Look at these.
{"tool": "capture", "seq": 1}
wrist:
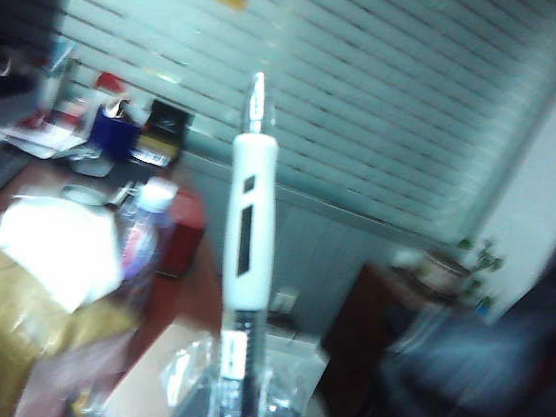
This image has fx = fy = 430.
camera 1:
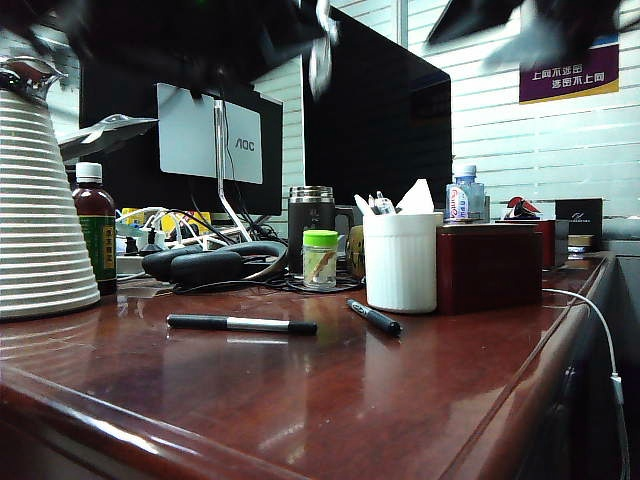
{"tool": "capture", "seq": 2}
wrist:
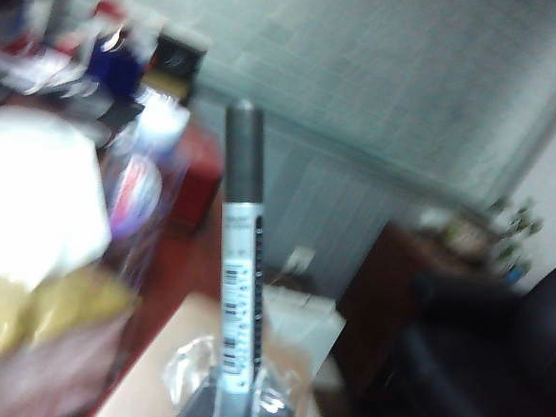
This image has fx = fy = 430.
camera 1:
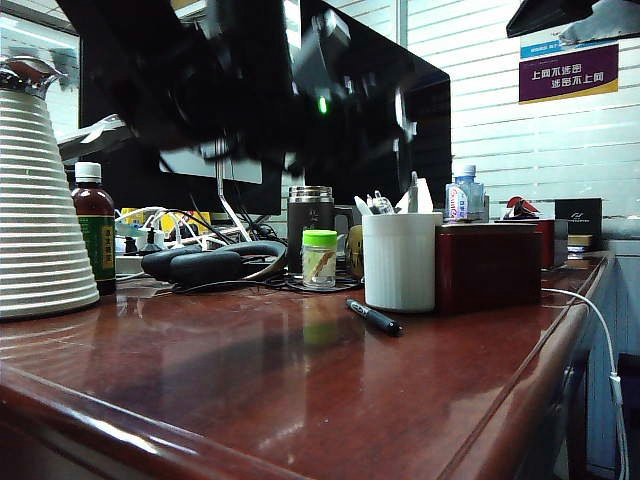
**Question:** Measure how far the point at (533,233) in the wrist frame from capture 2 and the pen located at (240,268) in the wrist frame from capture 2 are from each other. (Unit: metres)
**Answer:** 1.56

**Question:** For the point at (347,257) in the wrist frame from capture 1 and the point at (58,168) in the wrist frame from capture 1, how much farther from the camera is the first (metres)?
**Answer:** 0.75

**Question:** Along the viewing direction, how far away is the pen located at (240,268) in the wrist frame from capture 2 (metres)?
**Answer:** 0.10

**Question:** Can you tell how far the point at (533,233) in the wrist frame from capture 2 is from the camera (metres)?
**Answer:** 1.41

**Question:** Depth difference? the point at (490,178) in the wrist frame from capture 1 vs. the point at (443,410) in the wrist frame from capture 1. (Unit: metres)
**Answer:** 0.59

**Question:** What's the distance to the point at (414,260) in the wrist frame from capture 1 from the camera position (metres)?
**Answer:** 1.67

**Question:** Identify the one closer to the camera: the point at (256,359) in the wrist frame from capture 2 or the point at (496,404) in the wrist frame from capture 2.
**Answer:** point at (256,359) in the wrist frame from capture 2

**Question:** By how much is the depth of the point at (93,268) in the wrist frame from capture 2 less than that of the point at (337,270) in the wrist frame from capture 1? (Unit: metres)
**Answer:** 1.37

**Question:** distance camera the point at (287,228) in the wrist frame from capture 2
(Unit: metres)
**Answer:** 1.45

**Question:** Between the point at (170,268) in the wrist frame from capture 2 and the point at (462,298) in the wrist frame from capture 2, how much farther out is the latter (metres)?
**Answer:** 0.63

